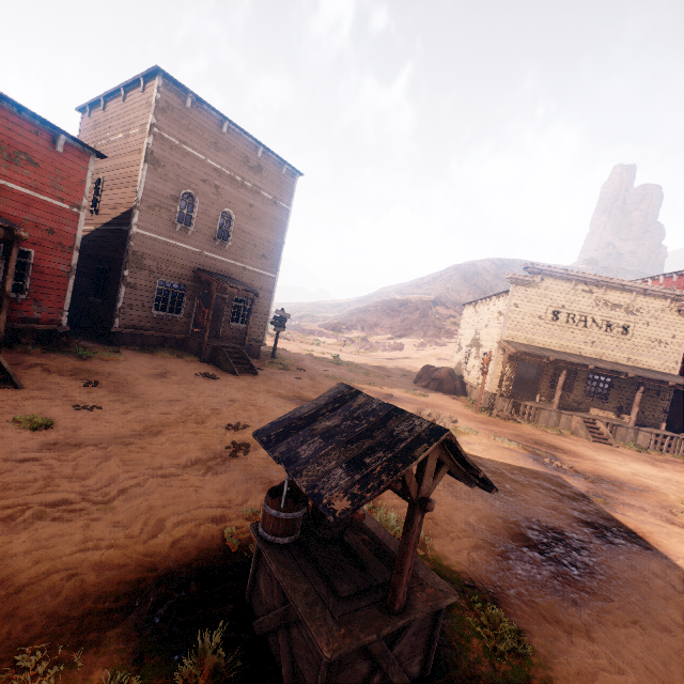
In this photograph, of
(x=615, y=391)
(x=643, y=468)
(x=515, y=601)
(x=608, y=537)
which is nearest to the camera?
(x=515, y=601)

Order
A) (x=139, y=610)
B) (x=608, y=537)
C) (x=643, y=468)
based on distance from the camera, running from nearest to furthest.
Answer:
(x=139, y=610), (x=608, y=537), (x=643, y=468)

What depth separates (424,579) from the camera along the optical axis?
3213 mm

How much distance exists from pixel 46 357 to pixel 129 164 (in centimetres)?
874

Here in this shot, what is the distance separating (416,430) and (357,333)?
5359 centimetres

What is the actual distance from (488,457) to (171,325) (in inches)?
549

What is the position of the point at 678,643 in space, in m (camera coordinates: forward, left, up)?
(4.22, -4.15, -3.73)

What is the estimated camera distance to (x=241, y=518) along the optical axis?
4773mm

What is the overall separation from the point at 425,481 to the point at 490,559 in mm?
3678

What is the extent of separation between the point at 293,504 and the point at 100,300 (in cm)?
1519

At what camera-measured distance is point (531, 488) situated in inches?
338

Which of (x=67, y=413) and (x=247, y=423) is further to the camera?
(x=247, y=423)

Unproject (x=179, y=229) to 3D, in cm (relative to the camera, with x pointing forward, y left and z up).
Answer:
(1498, 714, 494)

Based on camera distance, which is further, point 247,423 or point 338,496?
point 247,423

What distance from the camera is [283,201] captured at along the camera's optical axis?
1939cm

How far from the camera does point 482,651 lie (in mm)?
3523

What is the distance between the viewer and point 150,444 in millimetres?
6438

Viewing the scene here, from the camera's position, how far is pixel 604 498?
9.02 metres

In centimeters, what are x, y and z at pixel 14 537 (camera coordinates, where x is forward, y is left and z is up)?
(366, 351, -209)

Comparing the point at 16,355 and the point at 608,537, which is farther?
the point at 16,355

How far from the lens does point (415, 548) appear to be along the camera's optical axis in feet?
9.04

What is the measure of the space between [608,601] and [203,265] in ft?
55.9

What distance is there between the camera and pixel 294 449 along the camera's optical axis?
115 inches
